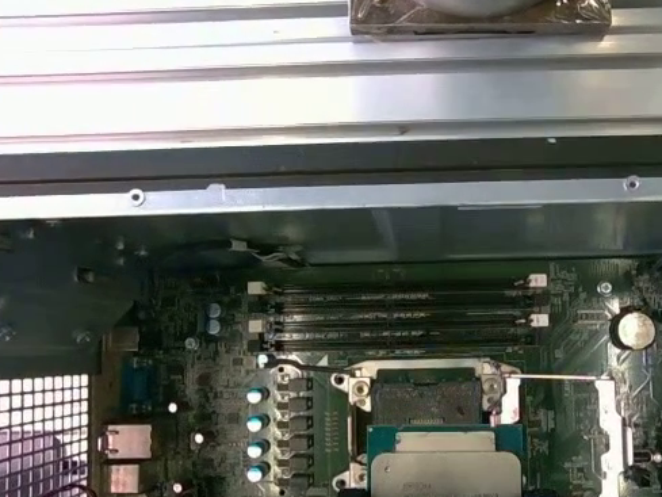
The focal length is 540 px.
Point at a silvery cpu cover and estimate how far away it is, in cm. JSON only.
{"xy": [391, 3], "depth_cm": 32.0}
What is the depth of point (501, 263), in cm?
29.4
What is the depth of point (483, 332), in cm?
29.1
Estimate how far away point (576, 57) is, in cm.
32.4
